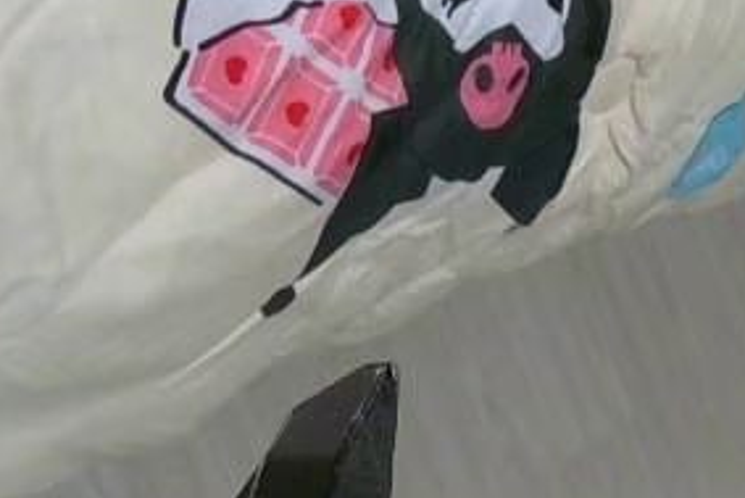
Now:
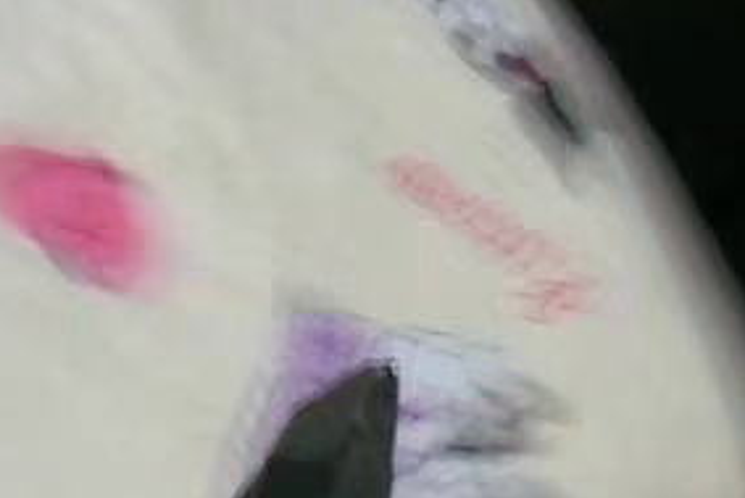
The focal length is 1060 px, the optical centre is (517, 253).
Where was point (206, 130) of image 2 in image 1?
out of view
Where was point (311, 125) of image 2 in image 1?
out of view
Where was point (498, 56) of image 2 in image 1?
out of view
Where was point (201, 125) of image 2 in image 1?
out of view
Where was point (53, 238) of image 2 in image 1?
out of view
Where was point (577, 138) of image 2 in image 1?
out of view
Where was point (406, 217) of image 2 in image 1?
out of view
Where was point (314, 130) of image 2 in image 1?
out of view
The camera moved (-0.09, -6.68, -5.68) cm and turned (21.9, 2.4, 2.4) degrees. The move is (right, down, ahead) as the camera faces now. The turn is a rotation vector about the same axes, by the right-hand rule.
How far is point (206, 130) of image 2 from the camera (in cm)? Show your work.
Same point in image 1: out of view, so can't triangulate
Depth ≈ 51.0 cm
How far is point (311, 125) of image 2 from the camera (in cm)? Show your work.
Same point in image 1: out of view, so can't triangulate
Depth ≈ 59.8 cm
